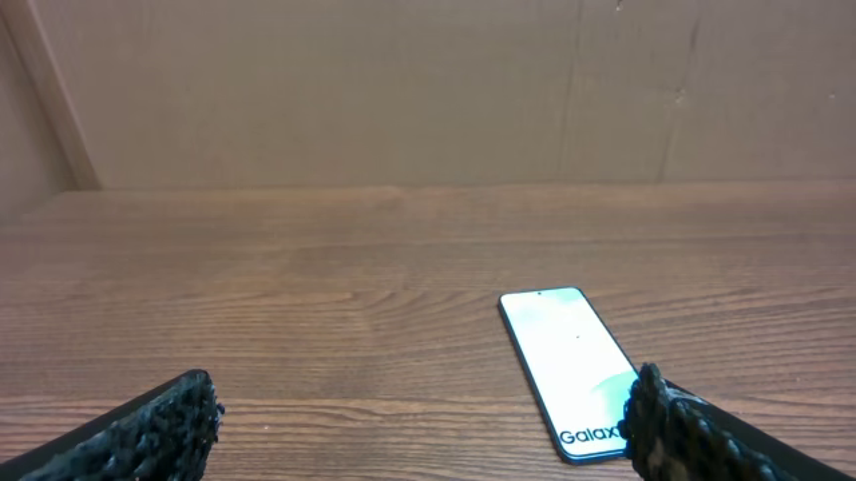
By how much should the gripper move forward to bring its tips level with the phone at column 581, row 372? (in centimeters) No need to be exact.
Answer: Roughly 17 centimeters
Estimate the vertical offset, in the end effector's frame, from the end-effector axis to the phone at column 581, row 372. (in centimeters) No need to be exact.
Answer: Down 15 centimeters
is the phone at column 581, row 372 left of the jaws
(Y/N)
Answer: N
